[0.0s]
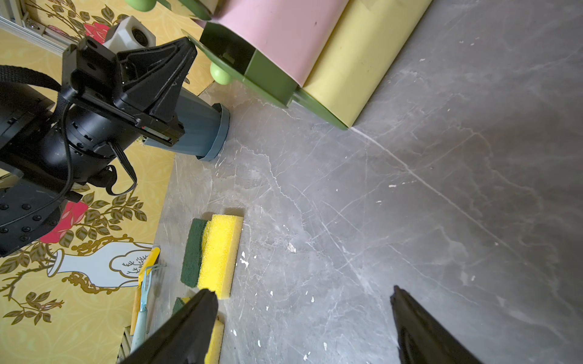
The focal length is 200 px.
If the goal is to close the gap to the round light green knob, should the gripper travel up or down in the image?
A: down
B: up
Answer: B
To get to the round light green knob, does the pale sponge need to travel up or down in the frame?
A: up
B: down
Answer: A
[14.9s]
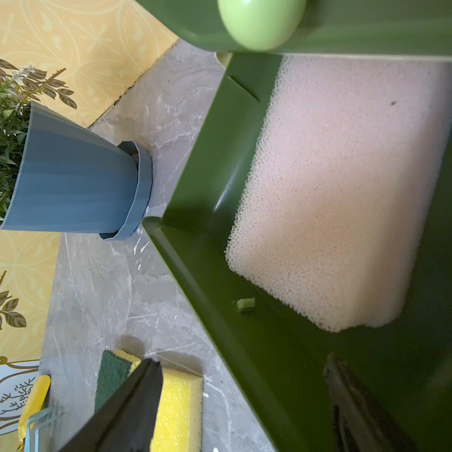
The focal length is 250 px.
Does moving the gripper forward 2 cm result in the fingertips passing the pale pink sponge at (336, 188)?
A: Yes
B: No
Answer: B
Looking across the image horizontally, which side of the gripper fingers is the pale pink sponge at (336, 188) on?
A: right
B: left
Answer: A
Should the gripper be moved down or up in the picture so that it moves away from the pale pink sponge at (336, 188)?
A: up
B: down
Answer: B
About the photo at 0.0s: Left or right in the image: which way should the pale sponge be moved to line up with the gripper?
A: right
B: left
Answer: A
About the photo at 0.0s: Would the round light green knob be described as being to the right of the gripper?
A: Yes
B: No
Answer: B
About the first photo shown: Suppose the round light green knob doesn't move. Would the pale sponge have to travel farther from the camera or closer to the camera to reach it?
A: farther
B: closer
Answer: B
